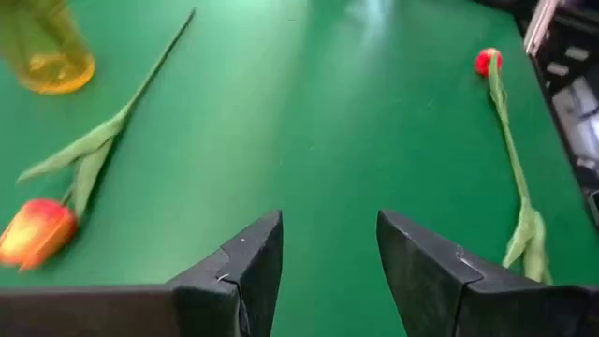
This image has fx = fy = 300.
To retreat from the yellow vase, should a gripper at the image's centre head right or left in the picture? Right
For a narrow frame that holds only half the photo, right or left, which half should go in so the yellow vase is excluded? Right
